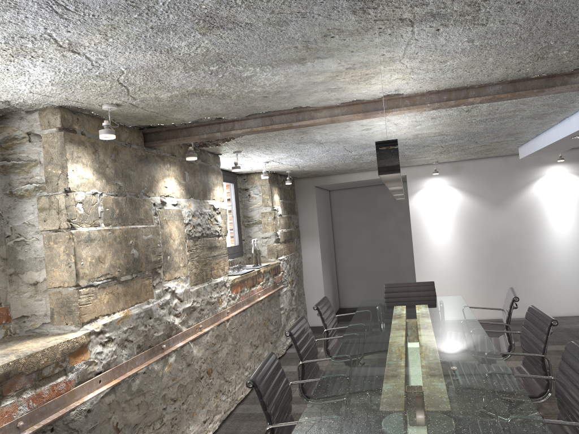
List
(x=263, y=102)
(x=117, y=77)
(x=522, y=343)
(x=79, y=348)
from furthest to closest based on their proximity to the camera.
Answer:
(x=522, y=343), (x=263, y=102), (x=79, y=348), (x=117, y=77)

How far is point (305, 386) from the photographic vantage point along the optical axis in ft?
10.2

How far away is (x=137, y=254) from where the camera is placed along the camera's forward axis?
2889 mm

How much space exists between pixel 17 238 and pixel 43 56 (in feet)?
3.47

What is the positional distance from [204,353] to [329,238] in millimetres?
4677

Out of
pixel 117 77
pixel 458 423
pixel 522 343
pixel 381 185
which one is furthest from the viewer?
pixel 381 185

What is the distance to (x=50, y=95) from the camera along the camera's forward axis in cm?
220

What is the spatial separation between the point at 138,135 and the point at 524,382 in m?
2.76

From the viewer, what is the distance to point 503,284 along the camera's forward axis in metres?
6.64

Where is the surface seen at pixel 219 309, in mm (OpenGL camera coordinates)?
(-563, -739, -4007)

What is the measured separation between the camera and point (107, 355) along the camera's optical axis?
8.24 ft

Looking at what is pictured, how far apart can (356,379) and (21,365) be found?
148cm

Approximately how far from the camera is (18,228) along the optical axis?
2423 mm

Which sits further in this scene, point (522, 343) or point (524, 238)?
point (524, 238)

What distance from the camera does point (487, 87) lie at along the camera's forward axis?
270 cm

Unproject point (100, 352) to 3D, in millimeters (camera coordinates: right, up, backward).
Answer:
(-929, -668, -2462)

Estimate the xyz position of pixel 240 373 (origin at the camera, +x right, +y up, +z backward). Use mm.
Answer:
(-423, -1357, -4335)

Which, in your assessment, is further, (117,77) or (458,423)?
(117,77)

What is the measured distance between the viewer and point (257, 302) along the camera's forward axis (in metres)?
4.98

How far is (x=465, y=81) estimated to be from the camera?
102 inches

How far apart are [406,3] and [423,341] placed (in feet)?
6.96

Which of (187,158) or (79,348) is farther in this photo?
(187,158)

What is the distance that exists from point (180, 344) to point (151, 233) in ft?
2.43
